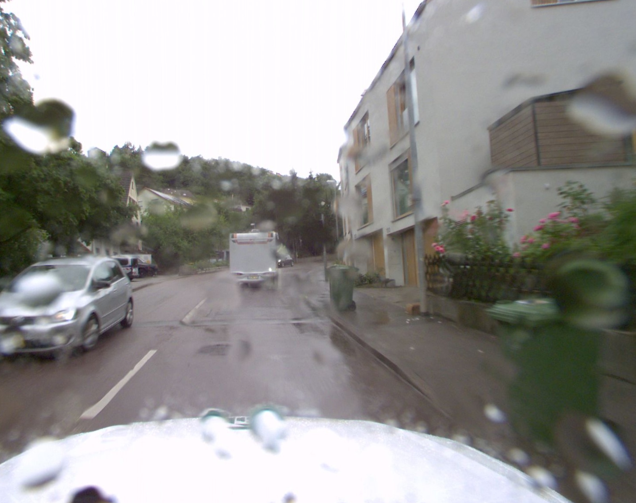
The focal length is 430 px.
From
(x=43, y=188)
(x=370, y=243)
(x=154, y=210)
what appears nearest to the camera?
(x=43, y=188)

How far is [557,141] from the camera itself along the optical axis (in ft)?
38.5

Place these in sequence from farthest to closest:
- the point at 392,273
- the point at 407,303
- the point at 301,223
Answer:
the point at 301,223 > the point at 392,273 > the point at 407,303

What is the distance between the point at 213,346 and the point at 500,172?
26.0ft

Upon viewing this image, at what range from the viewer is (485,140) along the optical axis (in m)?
14.4

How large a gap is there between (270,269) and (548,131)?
11.8m

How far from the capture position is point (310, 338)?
7.87m

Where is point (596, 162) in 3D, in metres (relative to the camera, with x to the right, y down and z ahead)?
(6.50, -2.11, 11.86)

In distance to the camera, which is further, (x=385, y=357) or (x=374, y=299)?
(x=374, y=299)

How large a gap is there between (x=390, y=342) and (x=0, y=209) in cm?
1052

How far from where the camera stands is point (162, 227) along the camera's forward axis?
5597 cm

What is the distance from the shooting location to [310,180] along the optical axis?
6668 cm

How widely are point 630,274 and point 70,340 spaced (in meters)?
7.57

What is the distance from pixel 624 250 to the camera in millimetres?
5832

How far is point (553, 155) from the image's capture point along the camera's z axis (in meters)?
11.7

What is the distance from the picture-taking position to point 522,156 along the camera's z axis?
12.3 metres

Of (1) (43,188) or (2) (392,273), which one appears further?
(2) (392,273)

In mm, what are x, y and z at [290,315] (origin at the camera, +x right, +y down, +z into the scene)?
(-780, 1595, 10942)

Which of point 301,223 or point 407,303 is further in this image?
point 301,223

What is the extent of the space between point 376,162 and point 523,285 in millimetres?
13561

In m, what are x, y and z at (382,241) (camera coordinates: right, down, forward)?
(2.70, -0.45, 20.53)

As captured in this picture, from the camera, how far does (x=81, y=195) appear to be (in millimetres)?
12602

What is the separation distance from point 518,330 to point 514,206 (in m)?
7.67
